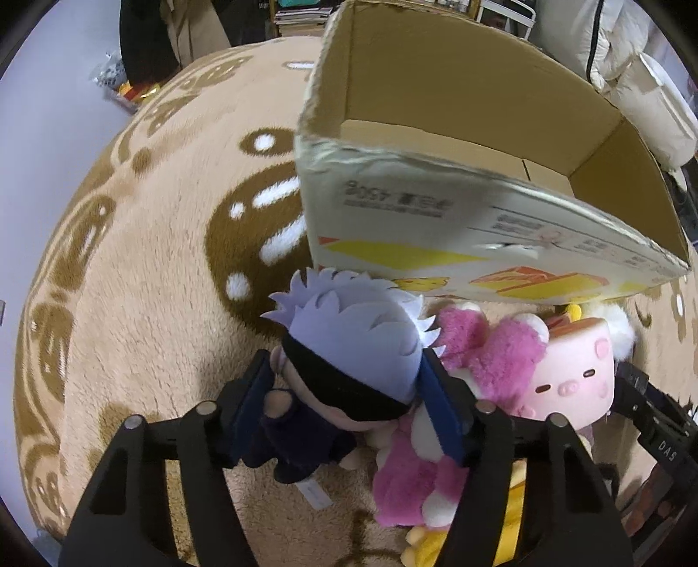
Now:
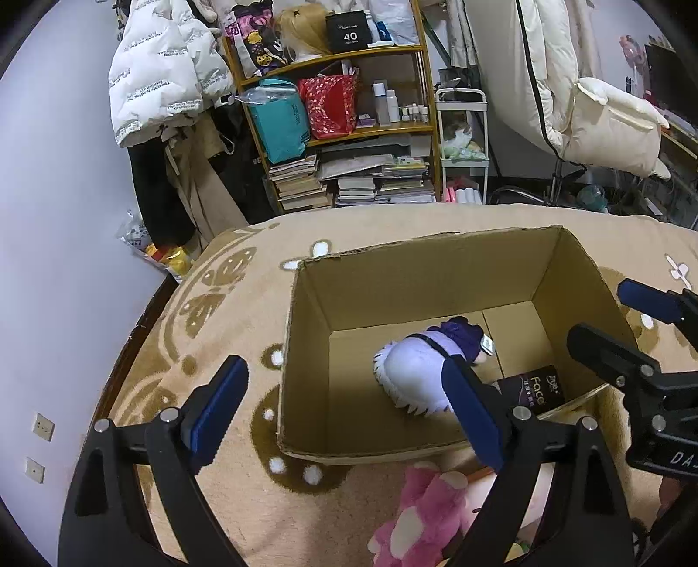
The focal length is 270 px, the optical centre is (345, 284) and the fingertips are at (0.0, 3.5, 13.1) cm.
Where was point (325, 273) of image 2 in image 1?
[376, 23]
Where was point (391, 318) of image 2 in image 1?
[427, 121]
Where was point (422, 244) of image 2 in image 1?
[502, 39]
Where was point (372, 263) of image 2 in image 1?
[437, 34]
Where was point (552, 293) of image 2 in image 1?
[595, 178]
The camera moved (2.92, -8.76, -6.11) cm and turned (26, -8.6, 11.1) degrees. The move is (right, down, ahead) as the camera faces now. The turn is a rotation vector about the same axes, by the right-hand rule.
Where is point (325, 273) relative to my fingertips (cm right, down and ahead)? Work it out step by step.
Match in image 1: (376, 23)
Lens distortion: too large to triangulate
Depth: about 21.9 cm
Right of the camera = (x - centre x) * depth / focal length = (325 - 345) * 21.9 / 270 = -1.6 cm
Down from the camera = (y - centre y) * depth / focal length = (273 - 284) * 21.9 / 270 = -0.9 cm
Offset = (right, down, depth) - fingertips = (-1.6, -0.9, 21.9) - (0.0, 3.5, 13.1) = (-1.6, -4.4, 8.8) cm
Between the fingers? no
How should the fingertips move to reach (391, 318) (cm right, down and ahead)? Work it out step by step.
Match in image 1: (427, 121)
Lens distortion: too large to triangulate
Depth: about 27.1 cm
Right of the camera = (x - centre x) * depth / focal length = (391 - 345) * 27.1 / 270 = 4.6 cm
Down from the camera = (y - centre y) * depth / focal length = (318 - 284) * 27.1 / 270 = 3.4 cm
Offset = (right, down, depth) - fingertips = (4.6, 3.4, 27.1) - (0.0, 3.5, 13.1) = (4.6, -0.1, 14.0) cm
Between the fingers? no
